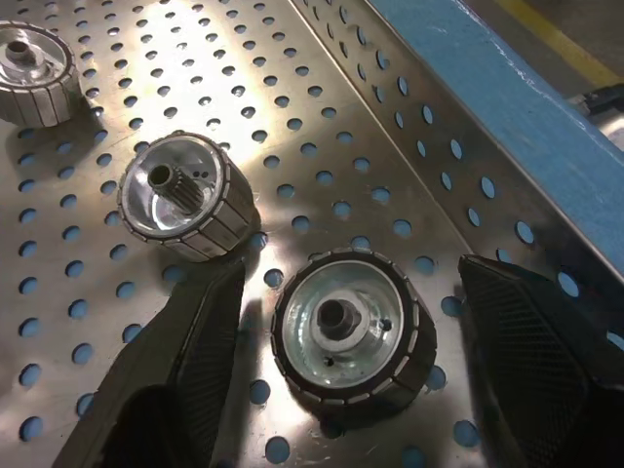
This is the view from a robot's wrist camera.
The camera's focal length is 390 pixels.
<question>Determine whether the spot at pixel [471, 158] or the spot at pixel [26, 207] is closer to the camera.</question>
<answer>It's the spot at pixel [471, 158].</answer>
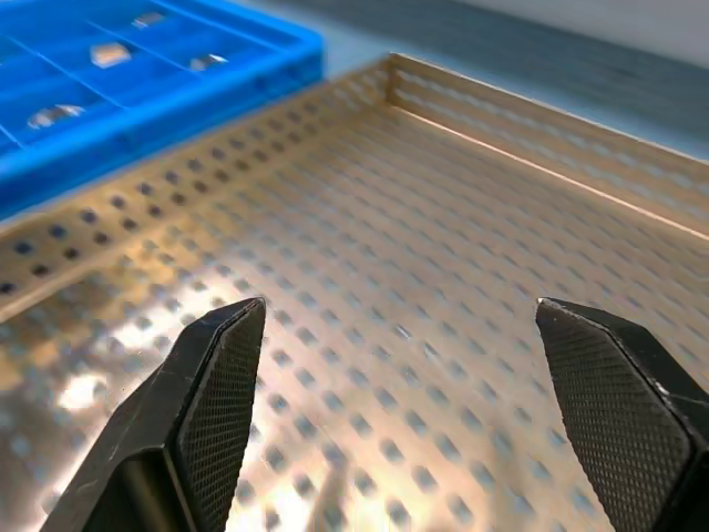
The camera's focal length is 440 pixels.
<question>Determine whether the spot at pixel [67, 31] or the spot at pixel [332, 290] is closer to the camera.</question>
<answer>It's the spot at pixel [332, 290].</answer>
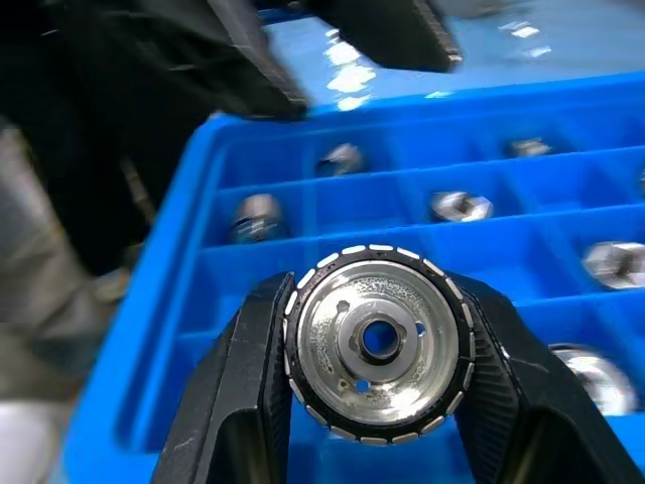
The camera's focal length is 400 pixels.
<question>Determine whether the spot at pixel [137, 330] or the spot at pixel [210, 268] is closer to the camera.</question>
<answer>It's the spot at pixel [137, 330].</answer>
